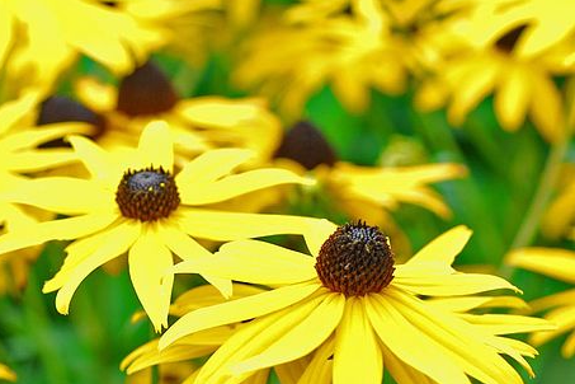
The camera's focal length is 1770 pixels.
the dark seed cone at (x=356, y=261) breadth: 1.6 cm
